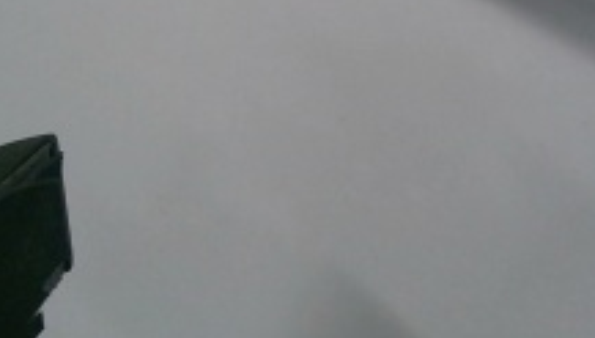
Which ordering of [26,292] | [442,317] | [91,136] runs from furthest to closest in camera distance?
[91,136] > [442,317] > [26,292]

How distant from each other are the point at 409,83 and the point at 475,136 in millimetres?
28

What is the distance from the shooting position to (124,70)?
200 millimetres

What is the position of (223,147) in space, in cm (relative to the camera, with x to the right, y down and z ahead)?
(-2.3, -0.7, 18.5)

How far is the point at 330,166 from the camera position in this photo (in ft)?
0.593

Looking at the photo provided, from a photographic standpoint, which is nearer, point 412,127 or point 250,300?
point 250,300

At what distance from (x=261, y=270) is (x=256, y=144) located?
41 millimetres

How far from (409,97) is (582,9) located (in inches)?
3.12

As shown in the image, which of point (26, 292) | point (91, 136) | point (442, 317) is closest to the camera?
point (26, 292)

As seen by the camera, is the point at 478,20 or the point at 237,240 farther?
the point at 478,20

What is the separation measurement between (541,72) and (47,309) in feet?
0.550

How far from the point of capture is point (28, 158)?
0.080 metres

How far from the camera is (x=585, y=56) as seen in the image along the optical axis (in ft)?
0.664

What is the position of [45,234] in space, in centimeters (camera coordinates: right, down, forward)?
(-3.4, 0.9, 8.2)

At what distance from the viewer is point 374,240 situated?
0.169m

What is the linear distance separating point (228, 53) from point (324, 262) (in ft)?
0.269

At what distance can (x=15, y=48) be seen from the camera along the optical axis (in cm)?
20.5

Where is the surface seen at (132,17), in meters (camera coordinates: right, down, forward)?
(-0.060, -0.055, 0.213)

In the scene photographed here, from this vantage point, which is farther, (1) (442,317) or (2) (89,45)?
(2) (89,45)

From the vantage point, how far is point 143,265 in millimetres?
165

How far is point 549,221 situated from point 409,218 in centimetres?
4.0

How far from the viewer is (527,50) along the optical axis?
8.04 inches

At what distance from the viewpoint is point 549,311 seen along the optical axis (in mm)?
158
